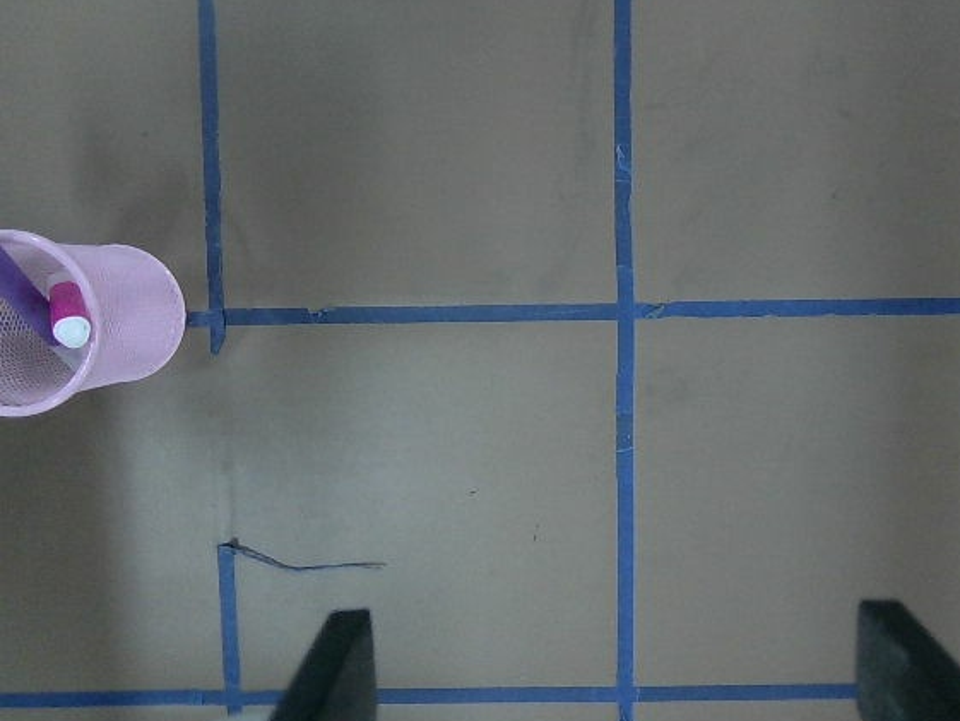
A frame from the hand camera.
Give the two-axis move, ignoring depth, that centers the gripper on the cup at (103, 329).
Left by 22.0 cm; up by 4.0 cm
The cup at (103, 329): still ahead of the fingertips after they advance 13 cm in the direction they face? Reply YES or NO.
YES
